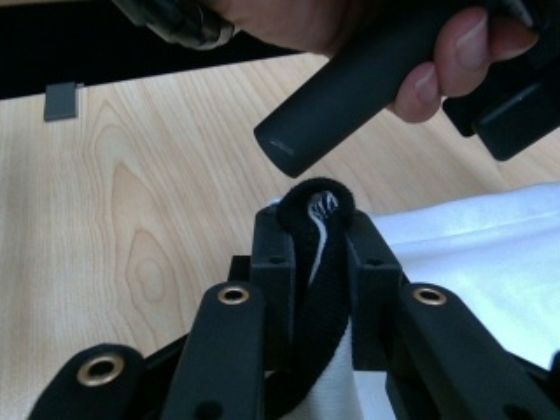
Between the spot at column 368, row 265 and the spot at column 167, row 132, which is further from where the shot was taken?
The spot at column 167, row 132
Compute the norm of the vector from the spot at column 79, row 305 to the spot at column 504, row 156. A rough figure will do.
About 180 millimetres
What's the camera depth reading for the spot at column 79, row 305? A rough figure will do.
About 171 millimetres
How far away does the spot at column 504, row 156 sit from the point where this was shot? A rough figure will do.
About 120 millimetres
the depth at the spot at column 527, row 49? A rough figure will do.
About 108 millimetres
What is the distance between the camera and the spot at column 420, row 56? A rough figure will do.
About 115 millimetres
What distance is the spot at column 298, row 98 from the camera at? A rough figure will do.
About 126 millimetres
